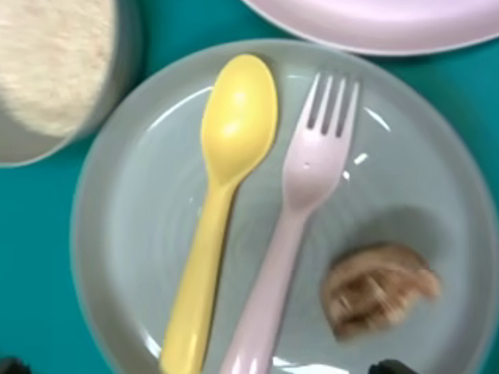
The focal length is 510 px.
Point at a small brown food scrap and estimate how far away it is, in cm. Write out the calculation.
Location: (379, 278)
Opposite edges: (324, 310), (427, 267)
Apparent size = √((427 − 324)² + (310 − 267)²) = 112 px
True size ≈ 4.6 cm
Depth = focal length × true size / apparent size = 510 × 4.6 / 112 = 20.9 cm
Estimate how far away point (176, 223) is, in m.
0.255
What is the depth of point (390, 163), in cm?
21.2
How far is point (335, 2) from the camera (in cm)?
21.3
